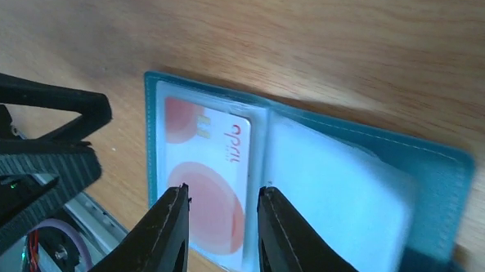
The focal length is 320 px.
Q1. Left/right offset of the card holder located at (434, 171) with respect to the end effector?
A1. right: 0.073 metres

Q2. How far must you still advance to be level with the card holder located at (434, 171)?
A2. 0.016 metres

